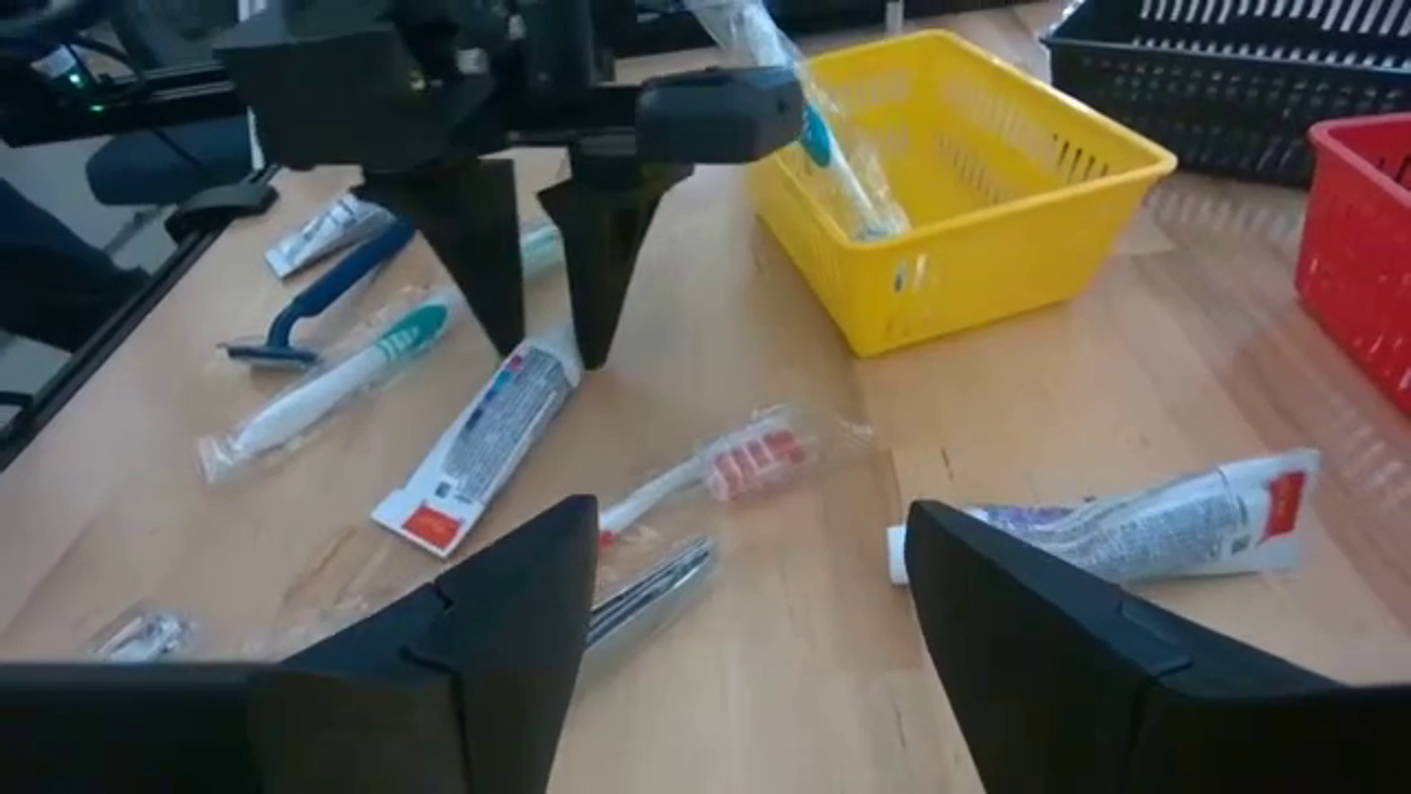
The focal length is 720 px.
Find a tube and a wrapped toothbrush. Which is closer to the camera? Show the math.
Tube: pixel (481, 437), depth ≈ 24.4 cm
Wrapped toothbrush: pixel (827, 144), depth ≈ 28.7 cm
Depths: 24.4 < 28.7
Answer: tube
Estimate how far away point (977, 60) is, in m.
0.300
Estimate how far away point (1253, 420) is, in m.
0.217
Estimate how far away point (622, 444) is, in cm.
24.7
